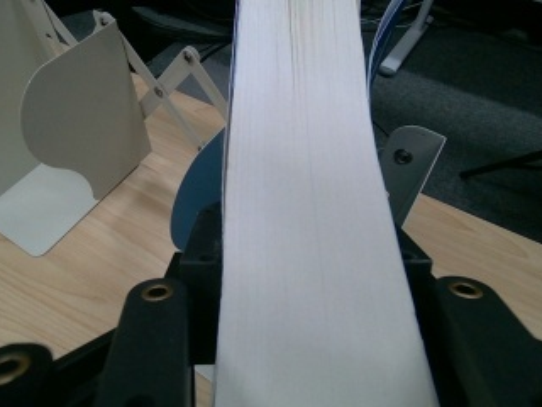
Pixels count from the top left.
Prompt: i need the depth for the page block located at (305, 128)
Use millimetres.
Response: roughly 87 millimetres

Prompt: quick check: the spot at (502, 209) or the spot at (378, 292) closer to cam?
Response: the spot at (378, 292)

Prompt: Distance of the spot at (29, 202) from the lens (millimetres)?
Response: roughly 344 millimetres

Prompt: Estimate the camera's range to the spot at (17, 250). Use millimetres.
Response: roughly 318 millimetres

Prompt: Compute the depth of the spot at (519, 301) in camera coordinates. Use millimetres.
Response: roughly 323 millimetres

